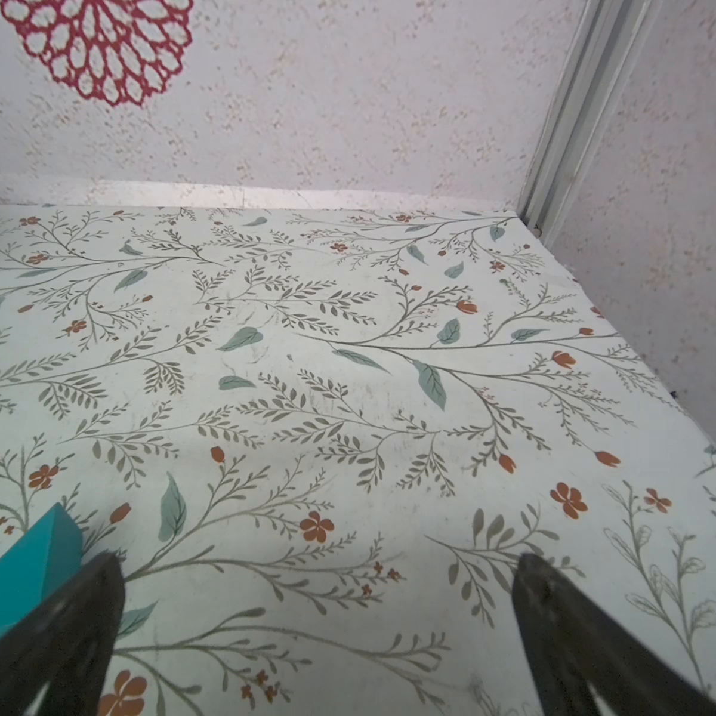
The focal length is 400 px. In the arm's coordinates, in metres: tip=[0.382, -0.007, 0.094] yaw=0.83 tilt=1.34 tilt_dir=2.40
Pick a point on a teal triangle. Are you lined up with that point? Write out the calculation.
Teal triangle: at (0, 601)
Spot straight below the gripper: (320, 682)
Gap right in the image ≈ -0.111 m
Gap up in the image ≈ 0.013 m
Image right, in the arm's axes = (cos(yaw), sin(yaw)) = (cos(0.83), sin(0.83)) = (0.675, 0.738)
Image up, in the arm's axes = (-sin(yaw), cos(yaw)) = (-0.738, 0.675)
Move = gap right · image right + gap up · image up = -0.111 · (0.675, 0.738) + 0.013 · (-0.738, 0.675) = (-0.085, -0.073) m
Goal = tip + move = (0.382, -0.007) + (-0.085, -0.073) = (0.297, -0.080) m
Distance to move = √((-0.085)² + (-0.073)²) = 0.112 m
Lined up (within 0.02 m)? 0.112 ≥ 0.02, so no
